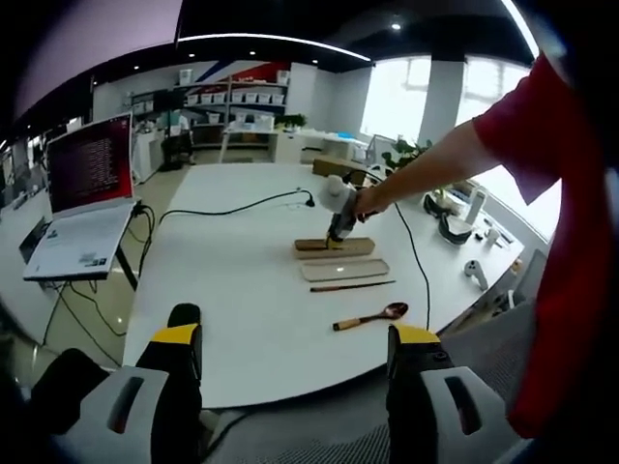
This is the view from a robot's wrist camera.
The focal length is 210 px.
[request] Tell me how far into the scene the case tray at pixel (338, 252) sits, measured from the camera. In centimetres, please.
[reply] ~53.8 cm
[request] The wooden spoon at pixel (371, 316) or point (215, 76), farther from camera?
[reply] point (215, 76)
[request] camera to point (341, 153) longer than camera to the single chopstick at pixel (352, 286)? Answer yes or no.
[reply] yes
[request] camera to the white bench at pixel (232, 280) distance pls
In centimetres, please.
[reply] ~42.2 cm
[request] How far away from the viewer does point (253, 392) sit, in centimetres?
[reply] ~23.6 cm
